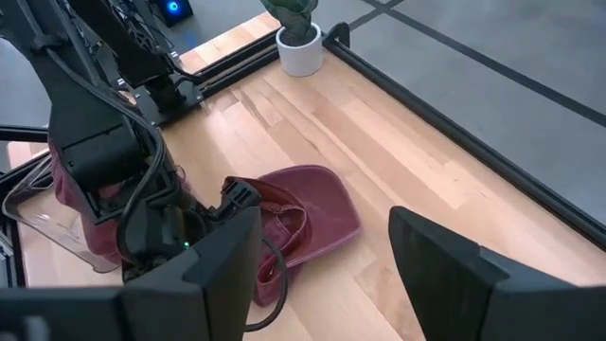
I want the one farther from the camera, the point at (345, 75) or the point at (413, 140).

the point at (345, 75)

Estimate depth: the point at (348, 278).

about 43.9 cm

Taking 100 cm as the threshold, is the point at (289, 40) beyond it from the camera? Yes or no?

no

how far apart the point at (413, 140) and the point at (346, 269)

about 26.0 cm

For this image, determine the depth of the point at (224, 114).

about 65.1 cm

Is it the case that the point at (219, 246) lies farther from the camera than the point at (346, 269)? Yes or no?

no

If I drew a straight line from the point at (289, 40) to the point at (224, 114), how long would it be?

about 20.7 cm

